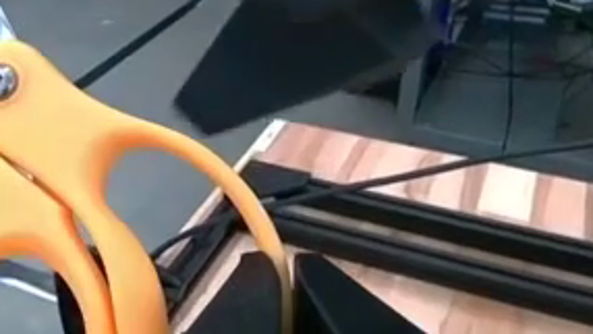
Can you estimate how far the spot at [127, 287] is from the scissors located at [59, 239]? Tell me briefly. Best guess: 0.6 inches.
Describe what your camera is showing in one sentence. A pair of orange-handled scissors is close to the camera on the left, above a striped wooden worktop with black rails and a black cable.
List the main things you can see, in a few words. Scissors, black cable, black rails, wooden worktop
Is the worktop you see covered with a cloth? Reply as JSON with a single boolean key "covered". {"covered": false}
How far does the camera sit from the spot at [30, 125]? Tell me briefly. Estimated at 4.2 inches.
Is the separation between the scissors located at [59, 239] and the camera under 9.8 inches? yes
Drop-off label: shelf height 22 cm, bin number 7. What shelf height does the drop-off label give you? The label gives a shelf height of 22 cm.
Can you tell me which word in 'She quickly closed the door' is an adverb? The adverb in that sentence is 'quickly'.
